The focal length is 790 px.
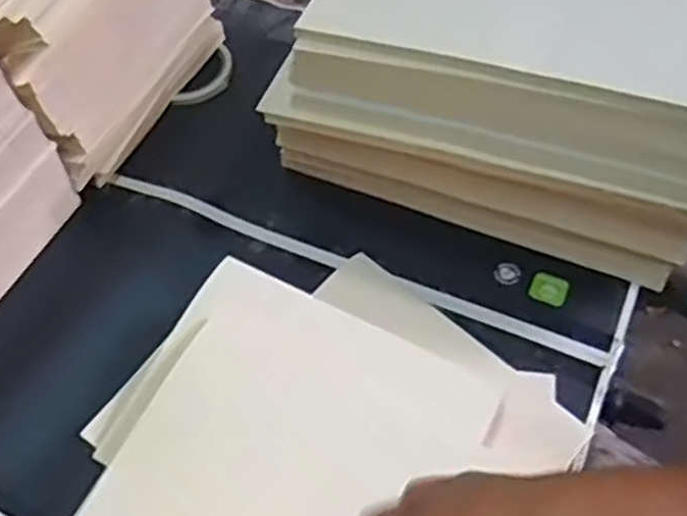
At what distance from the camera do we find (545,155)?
53.4 cm

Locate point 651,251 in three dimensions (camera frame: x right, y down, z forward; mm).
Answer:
(222, -6, 581)

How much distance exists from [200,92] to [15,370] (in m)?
0.311

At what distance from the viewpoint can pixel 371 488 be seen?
19.58 inches

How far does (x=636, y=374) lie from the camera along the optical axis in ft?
4.586

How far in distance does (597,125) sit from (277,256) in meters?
0.276

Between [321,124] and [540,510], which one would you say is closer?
[540,510]

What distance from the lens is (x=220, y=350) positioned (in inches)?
20.84

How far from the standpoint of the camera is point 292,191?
690 millimetres

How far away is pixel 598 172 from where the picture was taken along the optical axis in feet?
1.730

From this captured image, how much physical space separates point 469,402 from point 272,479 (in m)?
0.140

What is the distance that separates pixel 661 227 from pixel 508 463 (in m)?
0.192

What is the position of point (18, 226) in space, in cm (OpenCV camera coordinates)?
(-27.2, -2.6, 65.2)

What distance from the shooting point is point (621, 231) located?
1.894 ft

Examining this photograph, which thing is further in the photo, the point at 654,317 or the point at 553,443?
the point at 654,317

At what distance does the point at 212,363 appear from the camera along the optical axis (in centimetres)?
52.4

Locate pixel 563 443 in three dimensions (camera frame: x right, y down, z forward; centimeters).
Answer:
(14.5, 12.1, 54.4)

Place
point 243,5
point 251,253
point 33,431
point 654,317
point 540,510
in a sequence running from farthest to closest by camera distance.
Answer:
1. point 654,317
2. point 243,5
3. point 251,253
4. point 33,431
5. point 540,510

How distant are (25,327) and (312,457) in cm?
28.1

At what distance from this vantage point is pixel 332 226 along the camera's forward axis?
0.664 meters

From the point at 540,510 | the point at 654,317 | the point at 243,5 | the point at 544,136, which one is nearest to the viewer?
the point at 540,510

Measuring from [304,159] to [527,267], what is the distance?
0.205 metres

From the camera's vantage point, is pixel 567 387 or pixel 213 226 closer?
pixel 567 387
